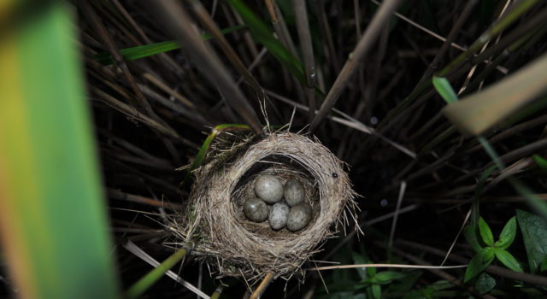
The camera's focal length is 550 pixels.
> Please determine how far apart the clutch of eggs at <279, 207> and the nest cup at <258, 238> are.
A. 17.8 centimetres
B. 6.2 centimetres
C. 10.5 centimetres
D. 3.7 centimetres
B.
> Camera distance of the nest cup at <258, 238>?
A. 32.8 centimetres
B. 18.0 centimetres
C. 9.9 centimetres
A.
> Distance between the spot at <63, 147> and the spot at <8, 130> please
1.7 centimetres
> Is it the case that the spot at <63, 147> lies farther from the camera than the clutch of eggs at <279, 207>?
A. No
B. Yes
A.
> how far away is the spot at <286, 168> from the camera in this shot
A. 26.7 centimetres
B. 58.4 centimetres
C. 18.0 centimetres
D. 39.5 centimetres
D.
